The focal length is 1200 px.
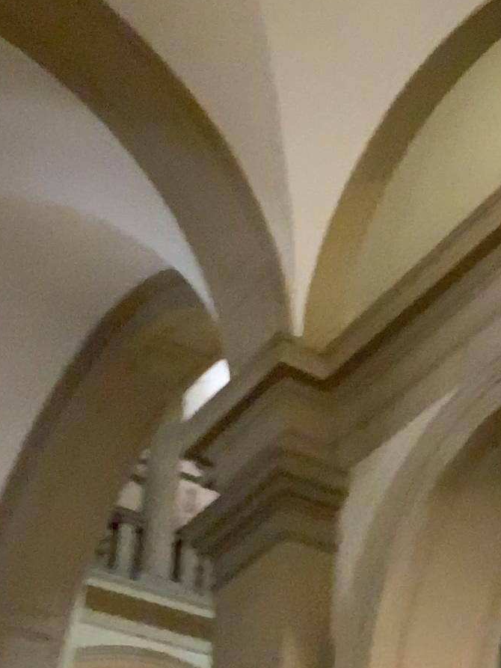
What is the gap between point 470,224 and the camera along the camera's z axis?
4154 millimetres

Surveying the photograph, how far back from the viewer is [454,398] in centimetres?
409

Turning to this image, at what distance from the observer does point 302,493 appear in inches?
181

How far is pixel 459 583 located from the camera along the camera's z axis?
4.20 m

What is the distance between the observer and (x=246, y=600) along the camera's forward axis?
4435 millimetres

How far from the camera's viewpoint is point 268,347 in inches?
194

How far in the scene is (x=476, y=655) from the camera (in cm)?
418

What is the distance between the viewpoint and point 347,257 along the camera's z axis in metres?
4.90
